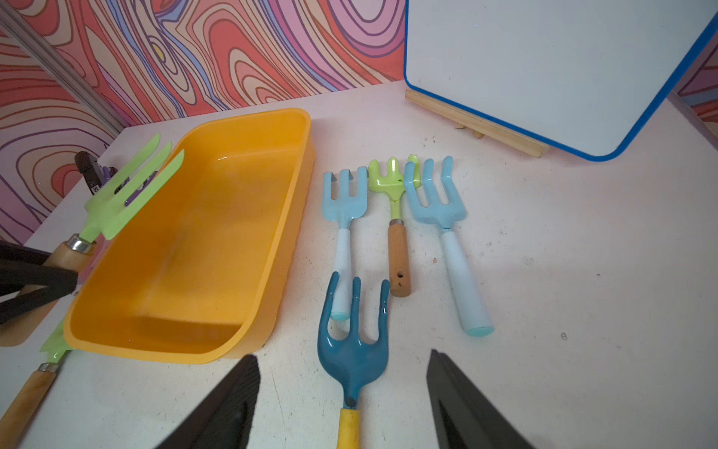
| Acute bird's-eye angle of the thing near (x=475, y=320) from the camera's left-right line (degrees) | 88 |
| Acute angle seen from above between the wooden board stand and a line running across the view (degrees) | 47 |
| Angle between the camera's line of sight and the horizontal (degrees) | 54 |
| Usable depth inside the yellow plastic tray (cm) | 7 |
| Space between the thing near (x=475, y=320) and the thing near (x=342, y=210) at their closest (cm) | 5 |
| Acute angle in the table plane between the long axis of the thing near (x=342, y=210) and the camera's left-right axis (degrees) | 83 |
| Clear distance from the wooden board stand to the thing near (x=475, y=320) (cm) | 4 |
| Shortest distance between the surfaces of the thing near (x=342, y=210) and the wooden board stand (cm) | 13 |
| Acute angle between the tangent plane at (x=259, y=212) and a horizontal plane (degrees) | 1 |
